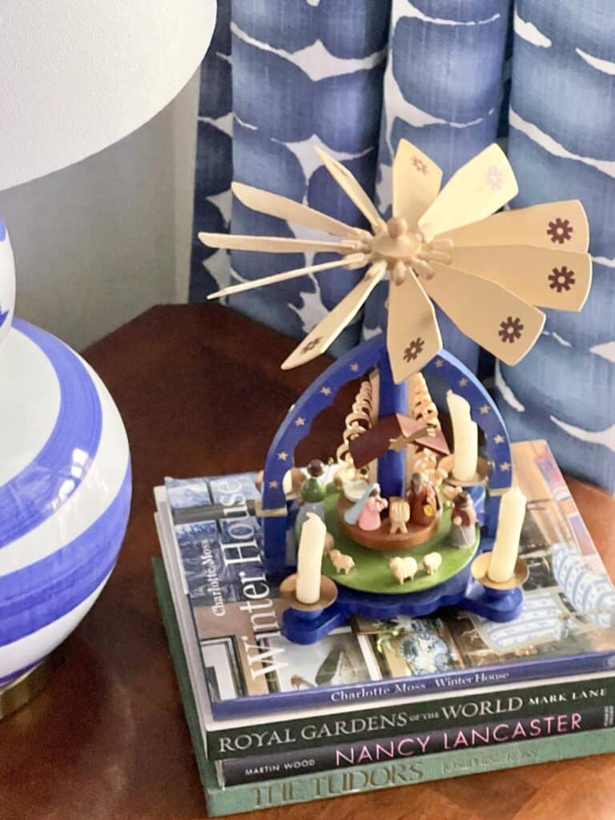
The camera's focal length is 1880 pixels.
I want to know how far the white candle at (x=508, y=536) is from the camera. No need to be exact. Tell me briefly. It's about 1.4 m away.
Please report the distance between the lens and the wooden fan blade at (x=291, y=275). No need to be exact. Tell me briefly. Roughly 1.3 m from the viewpoint.
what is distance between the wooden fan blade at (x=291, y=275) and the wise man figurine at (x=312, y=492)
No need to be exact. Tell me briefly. Around 0.2 m, point to point.
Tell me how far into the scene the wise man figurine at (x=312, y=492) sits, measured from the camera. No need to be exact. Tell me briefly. The depth is 1.4 m.
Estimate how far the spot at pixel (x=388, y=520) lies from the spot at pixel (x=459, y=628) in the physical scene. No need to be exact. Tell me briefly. approx 0.1 m
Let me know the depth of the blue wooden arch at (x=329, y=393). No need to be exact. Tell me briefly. I'd say 1.3 m.
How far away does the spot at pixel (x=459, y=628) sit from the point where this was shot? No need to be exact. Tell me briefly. The spot at pixel (x=459, y=628) sits about 1.4 m away.
